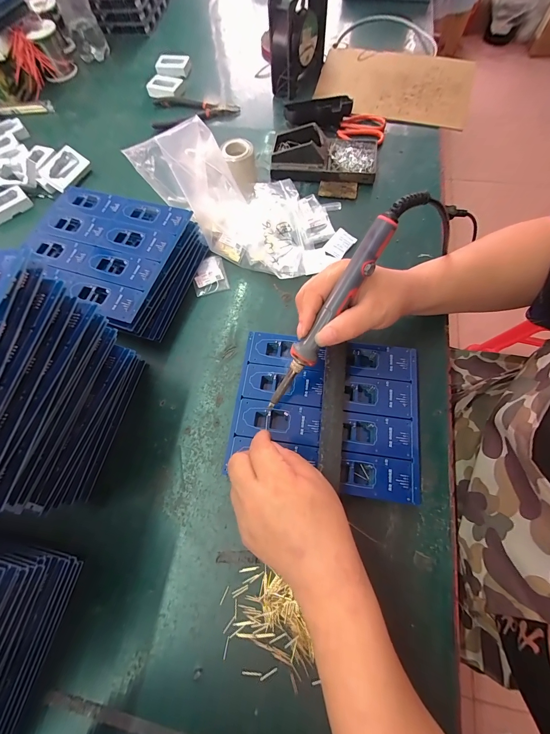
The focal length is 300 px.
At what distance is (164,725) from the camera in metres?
0.250

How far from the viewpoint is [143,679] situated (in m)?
0.259

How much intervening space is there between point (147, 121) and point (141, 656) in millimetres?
761

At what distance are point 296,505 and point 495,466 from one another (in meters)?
0.192

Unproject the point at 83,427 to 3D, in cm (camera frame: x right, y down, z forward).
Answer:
(-18.5, 5.9, 28.5)

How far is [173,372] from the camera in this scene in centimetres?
35.8

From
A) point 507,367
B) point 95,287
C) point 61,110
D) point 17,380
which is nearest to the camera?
point 17,380

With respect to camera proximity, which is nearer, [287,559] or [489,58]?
[287,559]

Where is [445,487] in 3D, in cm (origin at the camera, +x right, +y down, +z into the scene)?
(17.4, 12.3, 30.0)

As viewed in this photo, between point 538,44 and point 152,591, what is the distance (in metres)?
2.807

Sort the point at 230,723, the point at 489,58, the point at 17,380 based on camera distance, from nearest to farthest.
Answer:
the point at 17,380
the point at 230,723
the point at 489,58

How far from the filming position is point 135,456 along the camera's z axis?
0.327 metres

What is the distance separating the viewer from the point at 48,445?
0.813 ft

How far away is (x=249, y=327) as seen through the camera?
0.379 m

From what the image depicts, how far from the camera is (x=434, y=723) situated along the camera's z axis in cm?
21.8

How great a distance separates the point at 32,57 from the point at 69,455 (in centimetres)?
74.4

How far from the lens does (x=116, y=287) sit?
1.087ft

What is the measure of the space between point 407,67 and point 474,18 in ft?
6.624

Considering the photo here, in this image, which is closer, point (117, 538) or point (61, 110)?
point (117, 538)

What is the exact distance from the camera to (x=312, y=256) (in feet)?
1.332

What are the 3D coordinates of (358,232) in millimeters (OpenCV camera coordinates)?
(117, -189, 415)

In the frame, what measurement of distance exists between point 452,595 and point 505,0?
2.730 m
